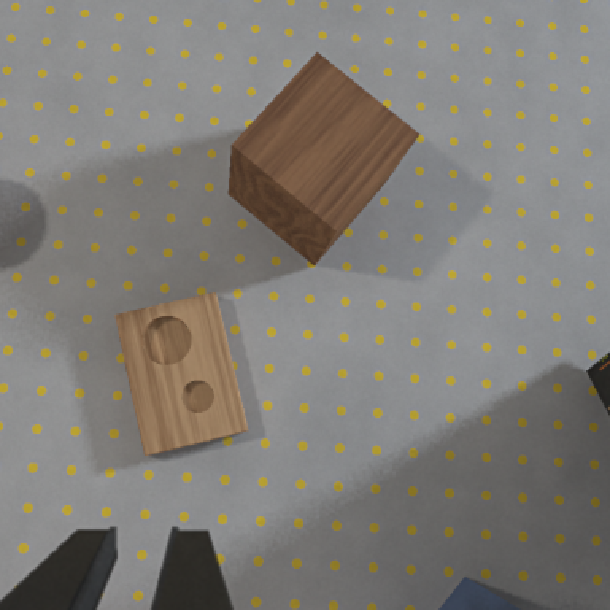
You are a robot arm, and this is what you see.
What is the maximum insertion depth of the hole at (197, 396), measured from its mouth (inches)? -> 0.2
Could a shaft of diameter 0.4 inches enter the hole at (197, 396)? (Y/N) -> Y
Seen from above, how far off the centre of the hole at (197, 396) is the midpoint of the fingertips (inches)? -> 1.6
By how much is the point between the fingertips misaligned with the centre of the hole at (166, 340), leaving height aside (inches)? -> 2.6
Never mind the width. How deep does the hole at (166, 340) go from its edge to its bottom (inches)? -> 0.2
